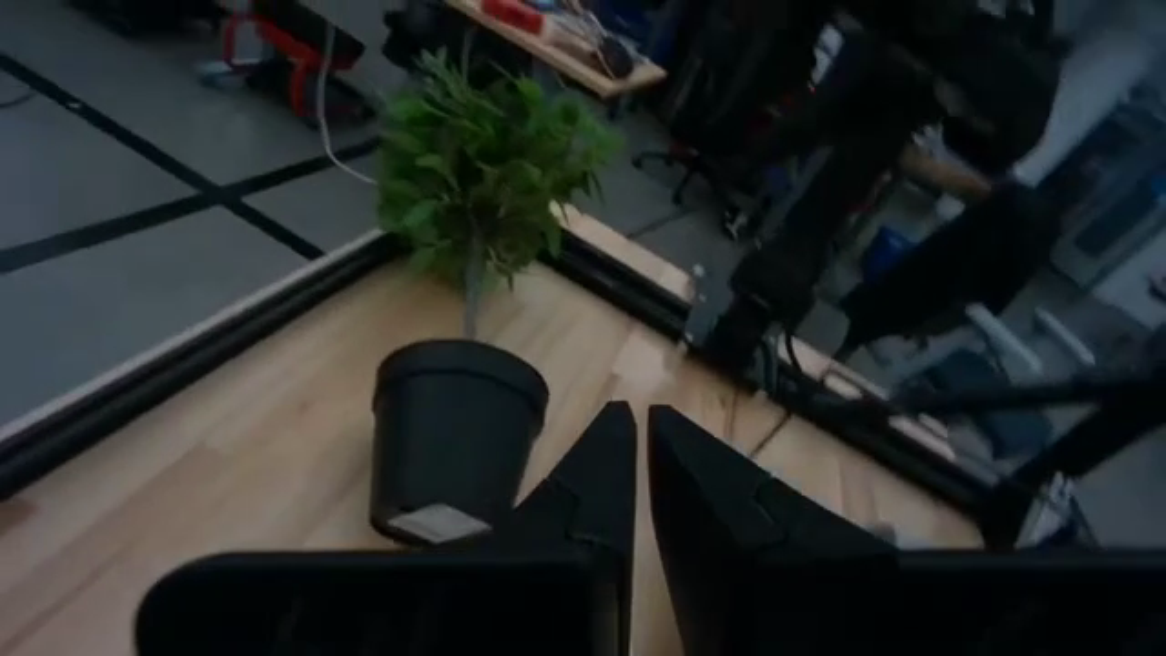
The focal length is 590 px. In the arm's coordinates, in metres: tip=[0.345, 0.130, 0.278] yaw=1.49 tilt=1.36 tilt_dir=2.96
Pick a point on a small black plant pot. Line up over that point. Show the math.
Small black plant pot: pixel (460, 398)
Where the gripper would land: below the picture
Gap right in the picture ≈ -0.017 m
Gap up in the picture ≈ 0.192 m
Picture right, in the arm's axes = (cos(yaw), sin(yaw)) = (cos(1.49), sin(1.49)) = (0.081, 0.997)
Picture up, in the arm's axes = (-sin(yaw), cos(yaw)) = (-0.997, 0.081)
Move = gap right × picture right + gap up × picture up = -0.017 × (0.081, 0.997) + 0.192 × (-0.997, 0.081) = (-0.193, -0.001) m
Target = tip + move = (0.345, 0.130) + (-0.193, -0.001) = (0.152, 0.129) m
Distance to move = √((-0.193)² + (-0.001)²) = 0.193 m
Lined up already (within 0.02 m)? 0.193 ≥ 0.02, so no
